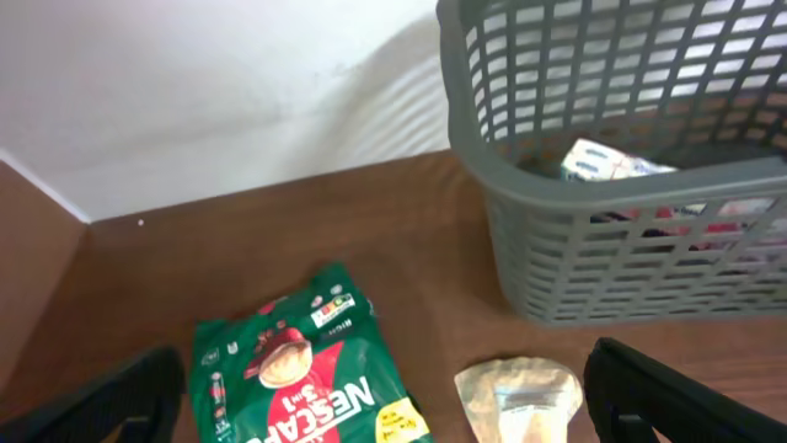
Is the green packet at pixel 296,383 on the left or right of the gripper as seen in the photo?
left
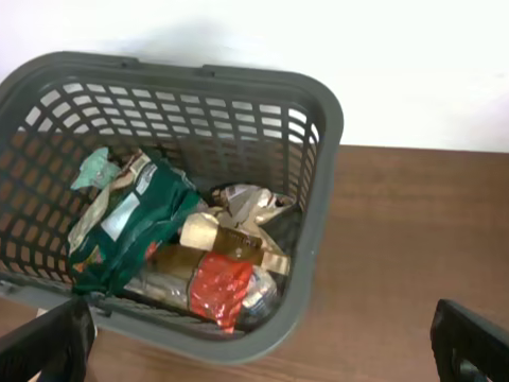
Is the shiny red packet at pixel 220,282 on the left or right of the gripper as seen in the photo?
left
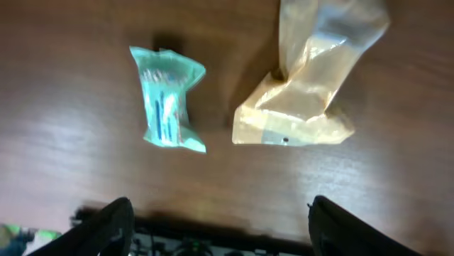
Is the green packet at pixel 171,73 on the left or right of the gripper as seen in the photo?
left
